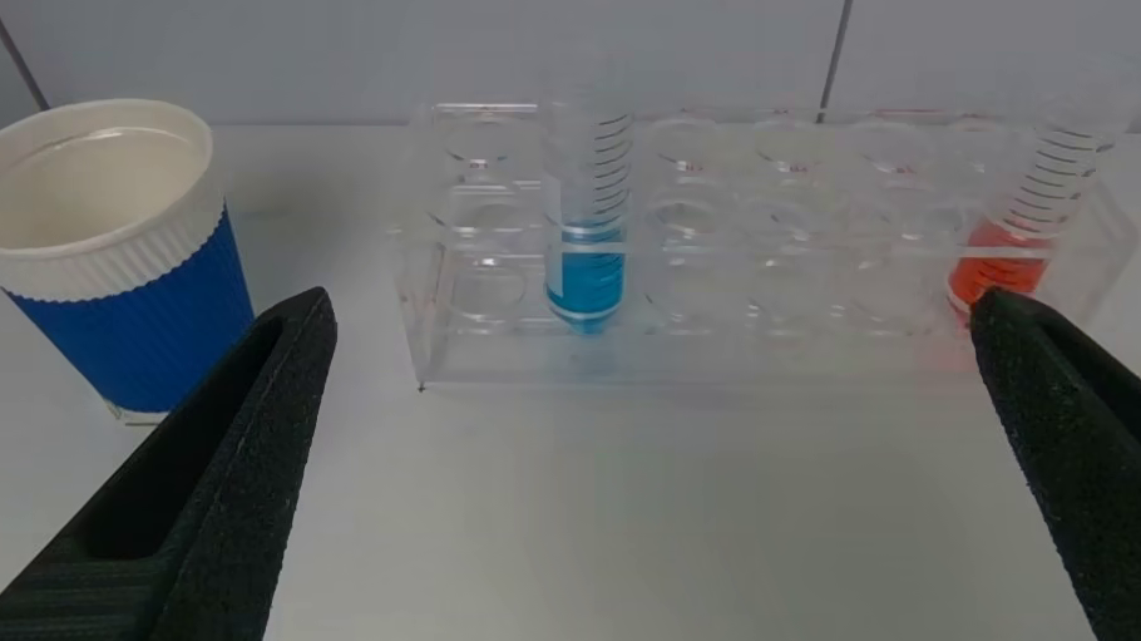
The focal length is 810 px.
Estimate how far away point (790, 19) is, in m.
0.397
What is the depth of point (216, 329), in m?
0.295
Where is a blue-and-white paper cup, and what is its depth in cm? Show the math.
Location: (78, 202)
Edge pixels: (29, 318), (211, 140)
Size in the image = √((211 - 29)² + (318 - 140)²) = 255 px
Physical size ≈ 8.1 cm
Depth = focal length × physical size / size in the image = 810 × 8.1 / 255 = 25.7 cm
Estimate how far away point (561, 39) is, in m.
0.403
